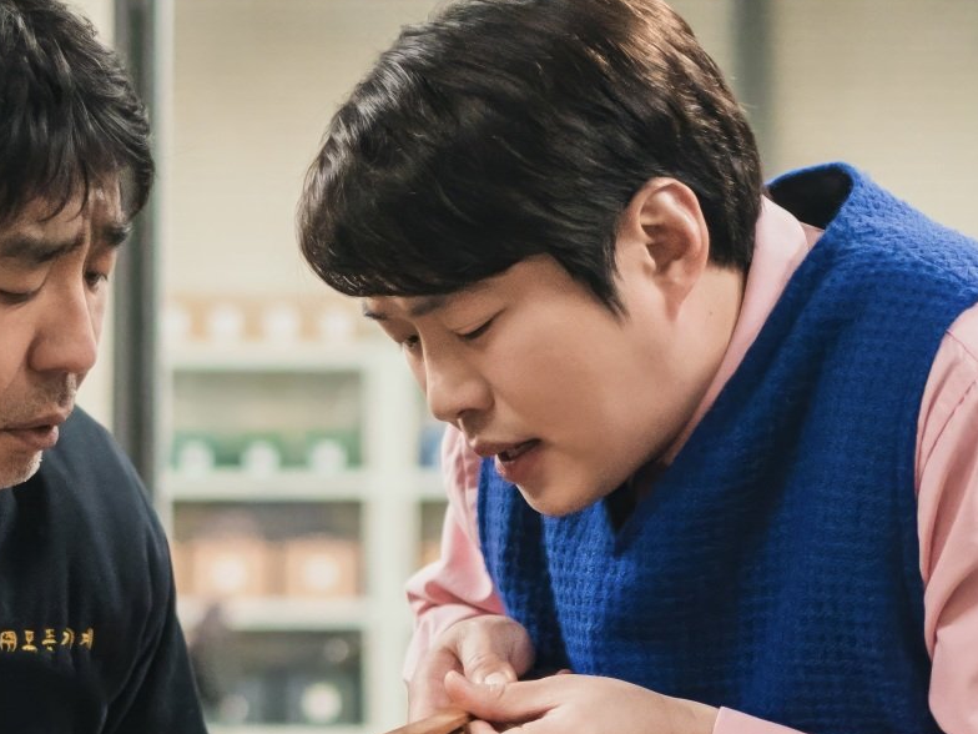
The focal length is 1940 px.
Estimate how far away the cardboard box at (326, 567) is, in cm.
718.0
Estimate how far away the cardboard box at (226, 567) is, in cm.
722.7
